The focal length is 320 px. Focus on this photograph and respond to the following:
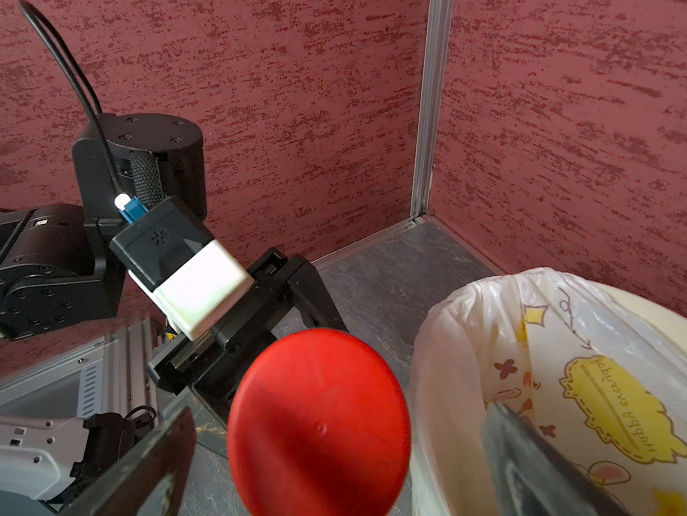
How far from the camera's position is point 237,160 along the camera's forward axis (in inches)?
22.91

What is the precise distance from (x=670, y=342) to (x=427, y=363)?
7.73 inches

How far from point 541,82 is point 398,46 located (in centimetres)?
26.9

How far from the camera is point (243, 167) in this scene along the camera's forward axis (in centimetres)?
59.8

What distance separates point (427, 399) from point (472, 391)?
46mm

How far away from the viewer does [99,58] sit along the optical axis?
1.345 feet

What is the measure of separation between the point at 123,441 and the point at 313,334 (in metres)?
0.425

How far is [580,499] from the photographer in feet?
0.214

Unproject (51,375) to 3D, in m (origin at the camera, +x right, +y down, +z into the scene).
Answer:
(-0.565, 0.210, 0.602)

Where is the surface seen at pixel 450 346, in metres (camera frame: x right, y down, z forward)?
(0.090, 0.069, 0.271)

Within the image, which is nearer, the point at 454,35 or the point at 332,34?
the point at 332,34

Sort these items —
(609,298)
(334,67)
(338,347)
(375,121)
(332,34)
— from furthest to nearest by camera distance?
1. (375,121)
2. (334,67)
3. (332,34)
4. (609,298)
5. (338,347)

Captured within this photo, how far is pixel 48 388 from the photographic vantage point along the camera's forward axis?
0.586 meters

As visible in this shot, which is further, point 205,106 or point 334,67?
point 334,67

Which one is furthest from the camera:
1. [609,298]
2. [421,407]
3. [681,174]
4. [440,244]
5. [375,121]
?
[440,244]

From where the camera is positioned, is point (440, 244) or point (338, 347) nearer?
point (338, 347)

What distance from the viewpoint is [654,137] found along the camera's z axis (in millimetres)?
410

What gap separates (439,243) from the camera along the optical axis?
0.789 m

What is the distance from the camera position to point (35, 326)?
20.3 cm

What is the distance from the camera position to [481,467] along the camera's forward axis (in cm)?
28.9

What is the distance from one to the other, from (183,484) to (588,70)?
60.6cm

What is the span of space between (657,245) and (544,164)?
0.191m

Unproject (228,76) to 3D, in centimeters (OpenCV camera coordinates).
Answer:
(-18.7, -27.4, 50.0)
